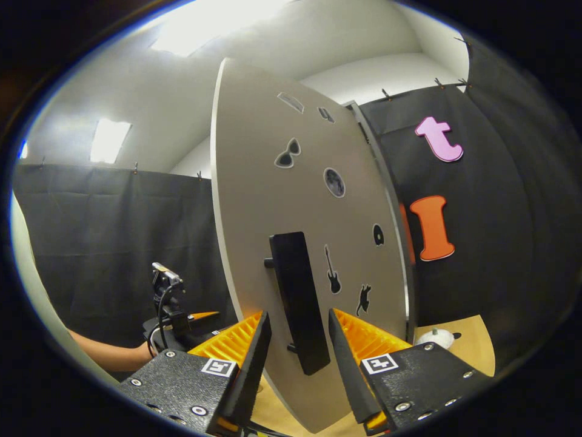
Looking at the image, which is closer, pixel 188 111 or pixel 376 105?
pixel 376 105

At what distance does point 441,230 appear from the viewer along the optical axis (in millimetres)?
495

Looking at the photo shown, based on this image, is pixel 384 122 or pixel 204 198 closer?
pixel 384 122

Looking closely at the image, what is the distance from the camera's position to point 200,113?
1.677 meters

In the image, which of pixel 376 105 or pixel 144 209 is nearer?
pixel 376 105

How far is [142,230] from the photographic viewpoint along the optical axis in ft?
3.659

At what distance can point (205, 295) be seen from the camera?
1.073 m

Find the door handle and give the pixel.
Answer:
(297,300)

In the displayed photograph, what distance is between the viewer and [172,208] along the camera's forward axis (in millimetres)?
1244

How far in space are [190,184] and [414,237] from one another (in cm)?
148.9

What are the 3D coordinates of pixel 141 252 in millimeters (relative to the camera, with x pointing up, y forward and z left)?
(-247, 1009, 1003)

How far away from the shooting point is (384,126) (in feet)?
2.004

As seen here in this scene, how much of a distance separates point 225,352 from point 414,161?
0.732 metres

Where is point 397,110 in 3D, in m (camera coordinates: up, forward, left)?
(0.490, 0.580, -0.419)

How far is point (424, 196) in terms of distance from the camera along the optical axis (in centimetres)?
53.4

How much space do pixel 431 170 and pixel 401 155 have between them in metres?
0.128

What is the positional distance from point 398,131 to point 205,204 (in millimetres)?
1198

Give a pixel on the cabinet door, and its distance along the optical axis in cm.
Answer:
(305, 199), 18.9 cm

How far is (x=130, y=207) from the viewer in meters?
1.039
